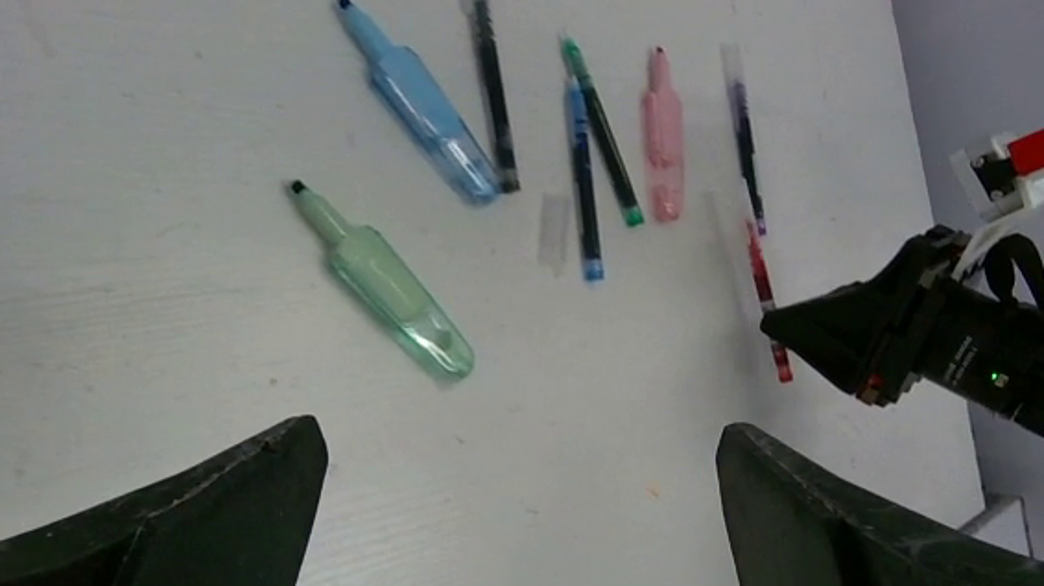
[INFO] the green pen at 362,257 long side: 11.6 cm
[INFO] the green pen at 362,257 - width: 2.4 cm
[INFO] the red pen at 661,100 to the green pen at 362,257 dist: 24.0 cm
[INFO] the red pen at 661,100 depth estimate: 45.9 cm
